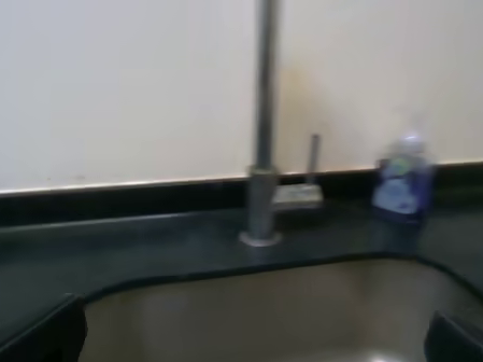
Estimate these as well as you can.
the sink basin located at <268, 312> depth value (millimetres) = 428
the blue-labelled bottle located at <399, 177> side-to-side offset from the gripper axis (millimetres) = right by 189
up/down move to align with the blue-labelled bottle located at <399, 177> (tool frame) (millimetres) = down by 126
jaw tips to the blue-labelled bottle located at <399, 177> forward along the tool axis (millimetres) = 368
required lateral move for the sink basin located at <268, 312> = right
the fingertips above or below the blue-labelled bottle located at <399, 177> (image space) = below
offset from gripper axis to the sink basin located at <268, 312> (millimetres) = right by 11, then down by 250
